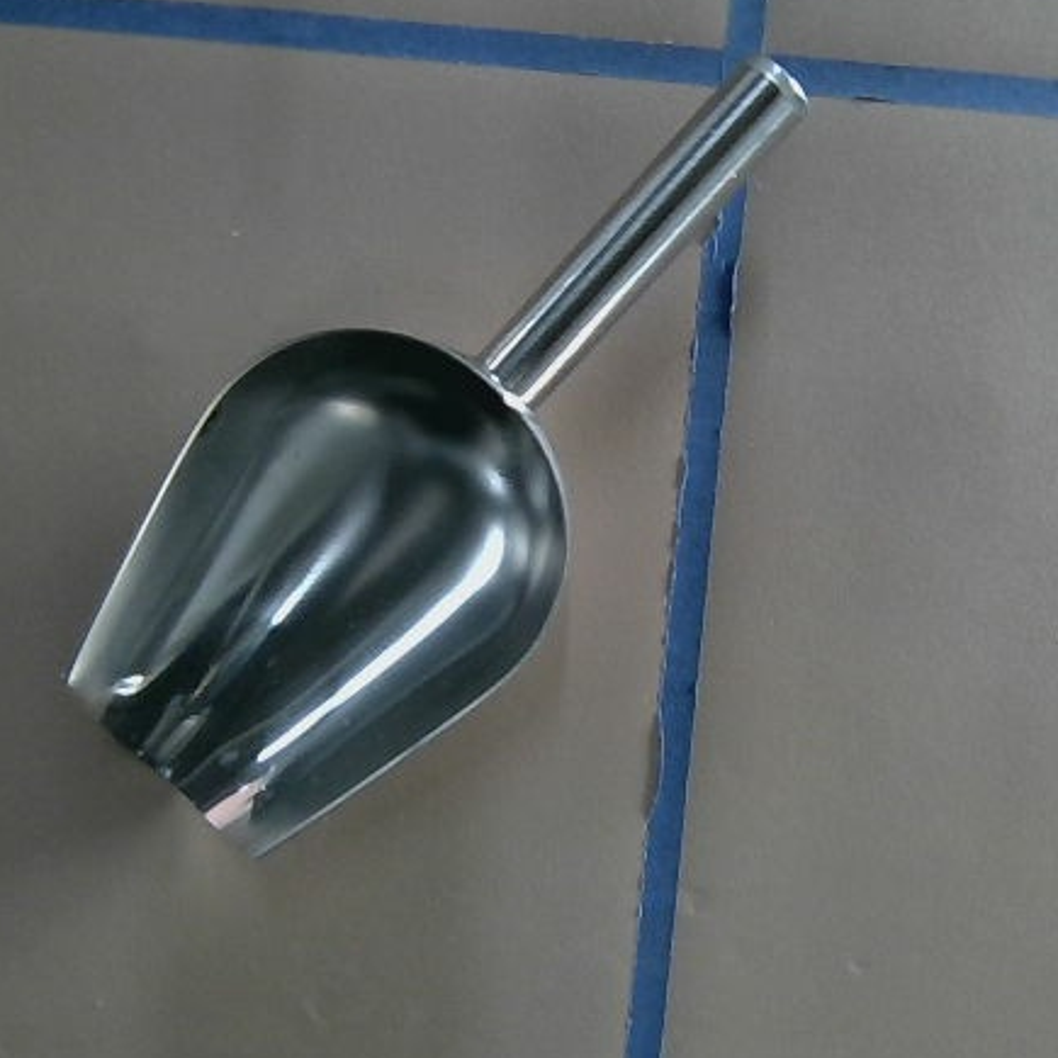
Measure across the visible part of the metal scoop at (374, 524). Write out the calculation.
Real size ≈ 23.5 cm
Edges: (141, 758), (803, 96)
Size in pixels = sqrt((803 - 141)^2 + (758 - 96)^2) = 936 px
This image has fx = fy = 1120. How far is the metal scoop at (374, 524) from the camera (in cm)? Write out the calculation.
Distance = focal length * real size / size in pixels = 1120 * 23.5 / 936 = 28.1 cm
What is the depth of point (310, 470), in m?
0.28
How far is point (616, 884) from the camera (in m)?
0.31
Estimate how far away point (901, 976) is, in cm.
31.5
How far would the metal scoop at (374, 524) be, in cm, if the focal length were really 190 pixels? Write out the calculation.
Distance = focal length * real size / size in pixels = 190 * 23.5 / 936 = 4.8 cm
